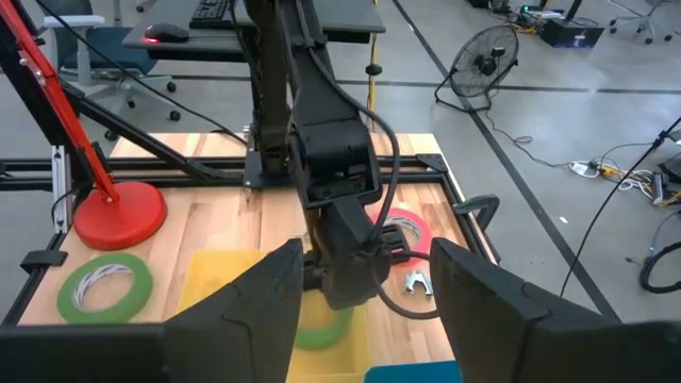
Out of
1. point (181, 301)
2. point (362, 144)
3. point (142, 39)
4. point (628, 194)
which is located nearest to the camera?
point (362, 144)

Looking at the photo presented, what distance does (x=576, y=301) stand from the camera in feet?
5.154

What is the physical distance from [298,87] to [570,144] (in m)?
2.789

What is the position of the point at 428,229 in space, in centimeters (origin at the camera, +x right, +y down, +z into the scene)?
(17.0, 6.6, 64.8)

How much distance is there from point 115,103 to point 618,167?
3385mm

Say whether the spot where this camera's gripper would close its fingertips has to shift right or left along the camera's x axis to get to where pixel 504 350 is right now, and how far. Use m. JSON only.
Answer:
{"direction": "right", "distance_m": 0.023}

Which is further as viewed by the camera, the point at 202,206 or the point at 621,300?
the point at 621,300

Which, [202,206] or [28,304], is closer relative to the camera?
[28,304]

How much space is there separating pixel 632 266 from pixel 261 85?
2.086m

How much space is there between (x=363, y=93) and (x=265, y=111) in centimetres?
230.4

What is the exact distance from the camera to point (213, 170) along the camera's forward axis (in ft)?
2.301

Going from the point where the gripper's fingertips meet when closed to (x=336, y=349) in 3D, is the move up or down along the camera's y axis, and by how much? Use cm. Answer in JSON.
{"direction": "down", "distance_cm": 20.7}

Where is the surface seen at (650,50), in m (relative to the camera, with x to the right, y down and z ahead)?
(3.569, -1.636, 3.902)

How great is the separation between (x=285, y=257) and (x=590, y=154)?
2.954 meters

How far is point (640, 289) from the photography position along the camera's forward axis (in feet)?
5.398

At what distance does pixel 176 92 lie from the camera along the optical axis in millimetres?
2521

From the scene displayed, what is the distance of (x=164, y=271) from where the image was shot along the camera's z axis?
0.566 meters

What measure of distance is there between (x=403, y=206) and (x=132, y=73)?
1951mm

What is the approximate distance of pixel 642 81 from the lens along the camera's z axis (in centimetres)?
332.5

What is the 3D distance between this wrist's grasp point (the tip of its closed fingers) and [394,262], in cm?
35.8

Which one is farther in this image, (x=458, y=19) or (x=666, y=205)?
(x=458, y=19)

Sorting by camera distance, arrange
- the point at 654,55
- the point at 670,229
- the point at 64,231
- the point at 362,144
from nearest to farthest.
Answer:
1. the point at 362,144
2. the point at 64,231
3. the point at 670,229
4. the point at 654,55

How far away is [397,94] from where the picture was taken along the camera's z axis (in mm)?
2821

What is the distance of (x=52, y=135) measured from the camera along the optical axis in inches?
22.86

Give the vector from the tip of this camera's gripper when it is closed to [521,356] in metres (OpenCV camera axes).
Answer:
(0.023, 0.012, -0.046)

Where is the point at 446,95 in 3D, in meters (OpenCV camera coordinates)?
(0.903, -0.820, 2.857)

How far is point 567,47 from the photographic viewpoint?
3818 millimetres
